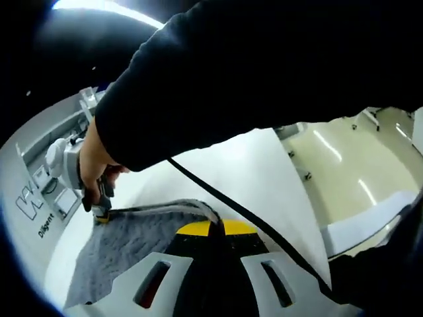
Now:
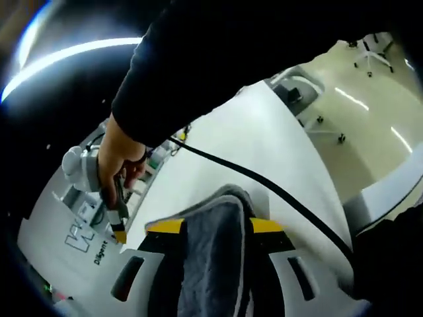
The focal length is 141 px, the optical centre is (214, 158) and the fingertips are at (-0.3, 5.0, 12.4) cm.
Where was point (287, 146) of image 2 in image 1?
[267, 169]
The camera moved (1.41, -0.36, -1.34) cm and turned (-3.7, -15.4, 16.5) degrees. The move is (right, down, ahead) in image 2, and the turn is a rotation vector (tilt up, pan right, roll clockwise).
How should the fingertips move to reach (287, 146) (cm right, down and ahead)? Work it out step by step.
Match in image 1: (267, 169)
Lens distortion: too large to triangulate
Depth by eye ≈ 15.6 cm
Right of the camera ≈ 9.1 cm
Down from the camera ≈ -1.4 cm
Offset = (right, down, depth) - fingertips = (9.1, -1.4, 15.6) - (-0.3, 5.0, 12.4) = (9.4, -6.4, 3.2) cm
Between the fingers? no
